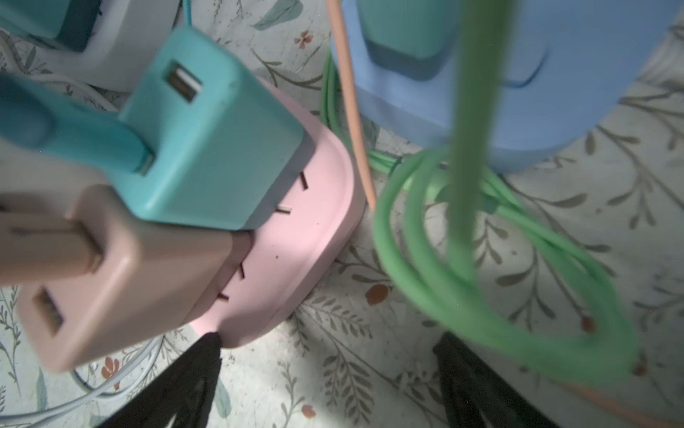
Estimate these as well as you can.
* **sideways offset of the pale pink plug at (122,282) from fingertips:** Left: 0.05 m
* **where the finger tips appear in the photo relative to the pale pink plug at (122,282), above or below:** Below
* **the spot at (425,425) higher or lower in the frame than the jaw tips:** Lower
